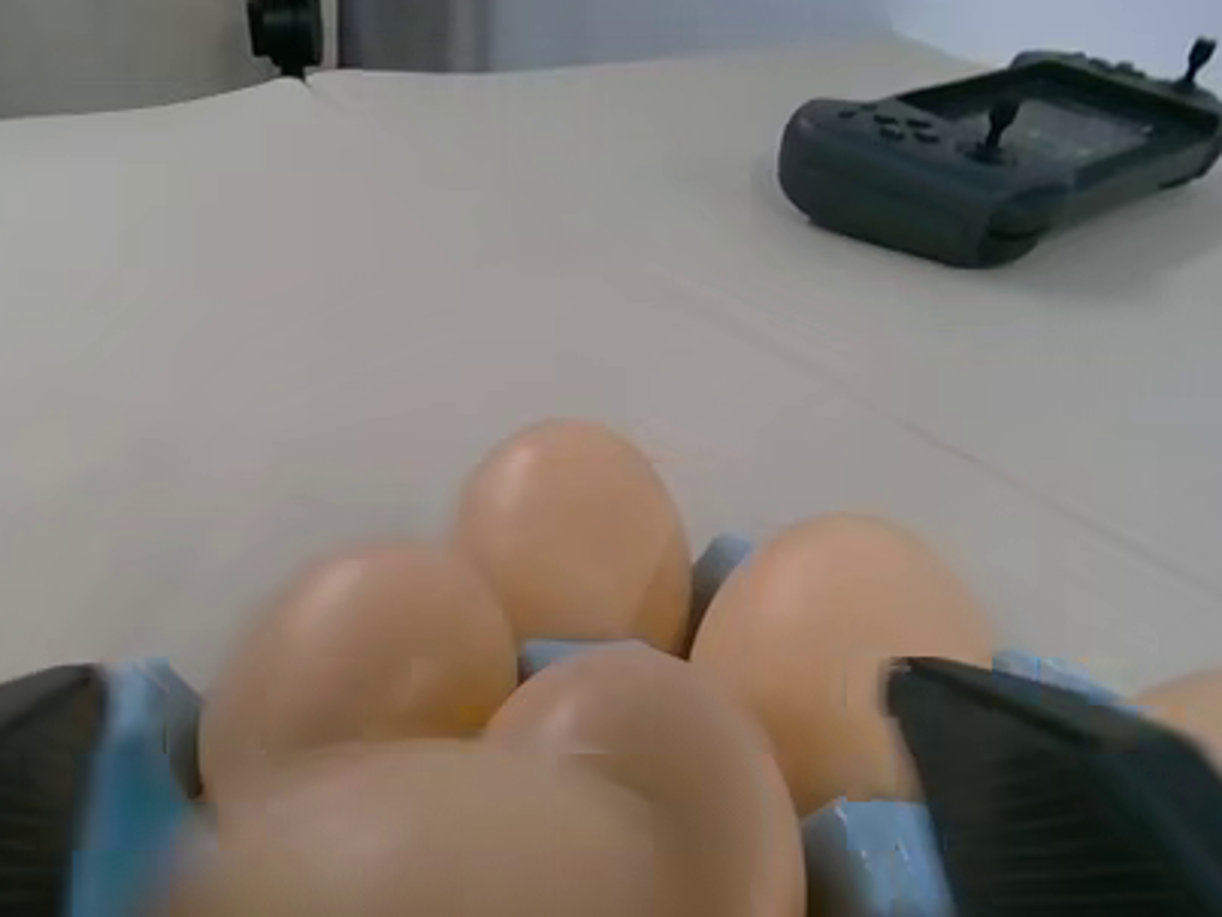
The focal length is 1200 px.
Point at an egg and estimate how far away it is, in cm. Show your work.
Position in the image: (570, 519)
Opposite edges: (455, 524), (685, 539)
Span in pixels = sqrt((685 - 455)^2 + (539 - 524)^2) = 230 px
Real span: about 4.0 cm
Distance = focal length * real span / span in pixels = 1200 * 4.0 / 230 = 20.9 cm
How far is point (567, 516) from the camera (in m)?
0.198
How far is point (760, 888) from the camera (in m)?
0.138
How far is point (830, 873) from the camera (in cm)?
14.6
